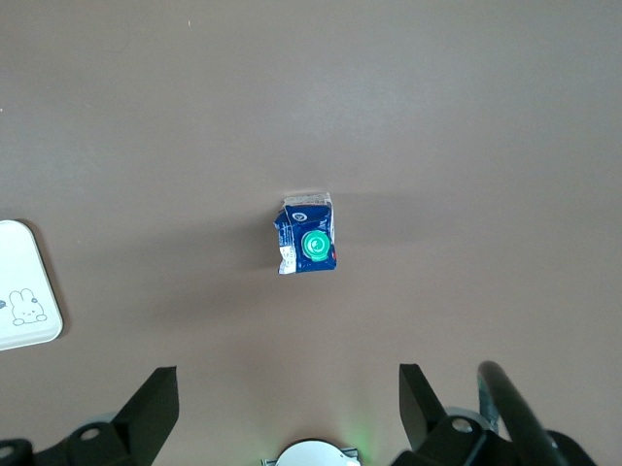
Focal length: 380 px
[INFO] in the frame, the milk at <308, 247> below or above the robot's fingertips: above
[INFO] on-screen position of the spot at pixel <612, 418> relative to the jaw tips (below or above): below
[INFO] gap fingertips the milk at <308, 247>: 27.4 cm
